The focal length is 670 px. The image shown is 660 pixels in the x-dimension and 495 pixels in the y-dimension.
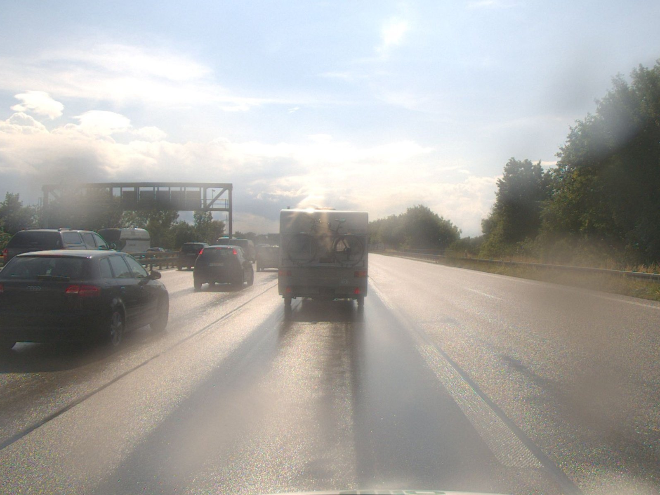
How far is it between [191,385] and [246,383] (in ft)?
1.98

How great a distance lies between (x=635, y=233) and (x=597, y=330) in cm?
2002

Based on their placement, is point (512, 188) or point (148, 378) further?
point (512, 188)

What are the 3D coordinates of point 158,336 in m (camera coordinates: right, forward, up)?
(-2.87, 11.27, -1.42)

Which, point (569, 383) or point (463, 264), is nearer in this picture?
point (569, 383)

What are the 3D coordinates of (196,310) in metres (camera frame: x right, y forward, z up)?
(-3.21, 16.27, -1.45)

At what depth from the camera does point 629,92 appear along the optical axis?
33.0 meters

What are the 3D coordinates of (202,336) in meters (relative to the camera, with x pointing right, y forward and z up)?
(-2.18, 11.51, -1.45)

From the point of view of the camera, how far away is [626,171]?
97.5 ft

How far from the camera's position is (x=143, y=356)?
9556 millimetres

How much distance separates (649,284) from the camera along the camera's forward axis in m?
22.7

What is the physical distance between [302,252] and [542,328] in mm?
5774

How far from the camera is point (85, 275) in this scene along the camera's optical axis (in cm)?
892

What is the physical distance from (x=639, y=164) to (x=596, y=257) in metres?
4.99

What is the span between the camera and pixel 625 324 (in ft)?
44.3

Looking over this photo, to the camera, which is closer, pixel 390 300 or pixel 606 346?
pixel 606 346

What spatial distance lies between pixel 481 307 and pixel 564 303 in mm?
3028

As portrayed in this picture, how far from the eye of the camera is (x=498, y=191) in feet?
182

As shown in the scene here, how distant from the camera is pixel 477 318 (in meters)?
14.6

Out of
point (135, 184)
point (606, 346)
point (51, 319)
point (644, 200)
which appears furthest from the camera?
point (135, 184)

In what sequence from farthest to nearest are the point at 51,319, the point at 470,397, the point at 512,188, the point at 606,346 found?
the point at 512,188 > the point at 606,346 > the point at 51,319 > the point at 470,397

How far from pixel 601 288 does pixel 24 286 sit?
22122 mm

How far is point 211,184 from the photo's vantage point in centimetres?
7414
